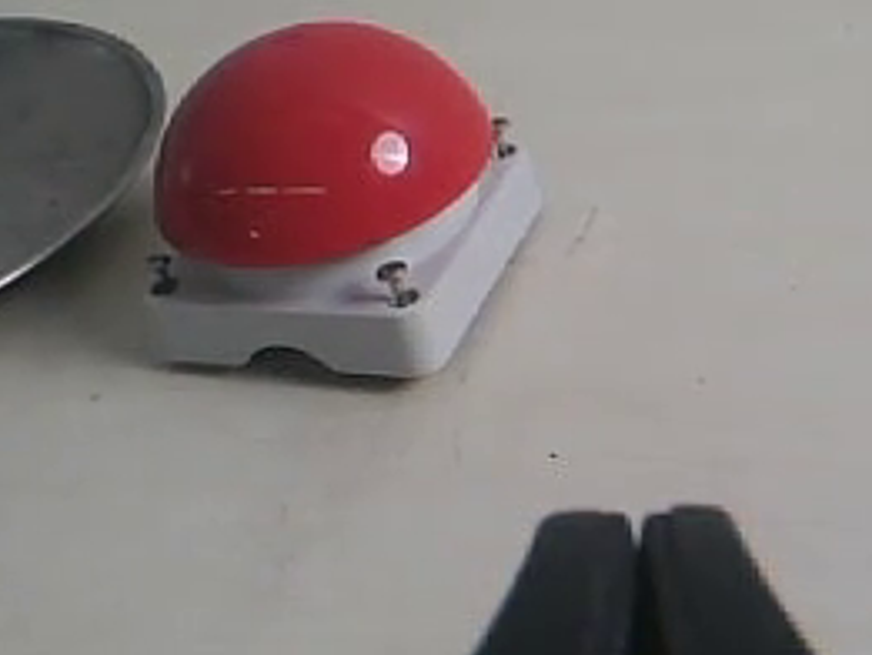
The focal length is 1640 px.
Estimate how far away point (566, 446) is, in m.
0.40
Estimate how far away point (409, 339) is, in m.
0.41
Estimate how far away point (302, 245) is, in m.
0.40
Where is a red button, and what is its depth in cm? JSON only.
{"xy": [332, 135], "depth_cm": 40.3}
